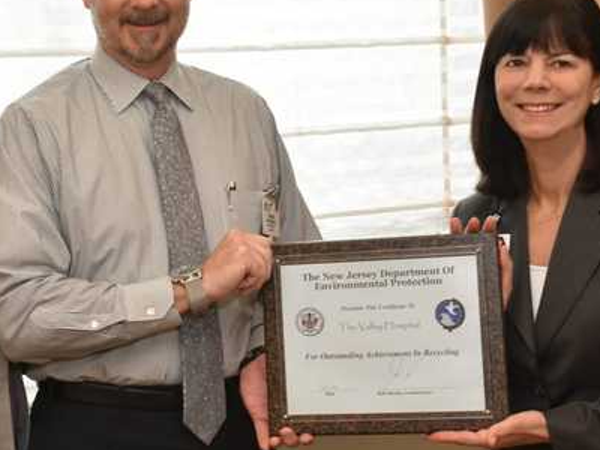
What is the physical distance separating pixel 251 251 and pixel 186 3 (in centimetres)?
59

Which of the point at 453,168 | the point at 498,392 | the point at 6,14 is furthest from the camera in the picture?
the point at 453,168

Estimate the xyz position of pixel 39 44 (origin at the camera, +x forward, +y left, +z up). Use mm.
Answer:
(3090, 716, 498)

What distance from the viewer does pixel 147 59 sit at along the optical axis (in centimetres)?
238

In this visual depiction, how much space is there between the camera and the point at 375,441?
356cm

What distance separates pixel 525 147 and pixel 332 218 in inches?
46.1

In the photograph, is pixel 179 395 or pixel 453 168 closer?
pixel 179 395

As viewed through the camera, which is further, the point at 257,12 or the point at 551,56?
the point at 257,12

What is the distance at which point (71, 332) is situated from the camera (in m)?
2.17

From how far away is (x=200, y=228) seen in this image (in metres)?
2.36

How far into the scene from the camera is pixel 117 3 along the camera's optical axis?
235cm

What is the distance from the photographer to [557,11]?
89.3 inches

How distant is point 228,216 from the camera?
2.43m

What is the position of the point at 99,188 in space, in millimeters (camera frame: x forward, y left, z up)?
(2298, 408, 75)

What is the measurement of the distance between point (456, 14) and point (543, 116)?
1.45 m

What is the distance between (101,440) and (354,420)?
503 mm

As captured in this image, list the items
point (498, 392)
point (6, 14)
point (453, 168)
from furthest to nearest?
point (453, 168), point (6, 14), point (498, 392)

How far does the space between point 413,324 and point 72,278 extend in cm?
68

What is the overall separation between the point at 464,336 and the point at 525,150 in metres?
0.46

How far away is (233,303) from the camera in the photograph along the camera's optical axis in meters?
2.43

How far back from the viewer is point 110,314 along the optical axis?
217 cm

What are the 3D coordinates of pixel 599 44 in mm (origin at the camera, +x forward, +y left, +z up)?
(2272, -583, 353)

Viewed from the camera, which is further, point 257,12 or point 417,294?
point 257,12
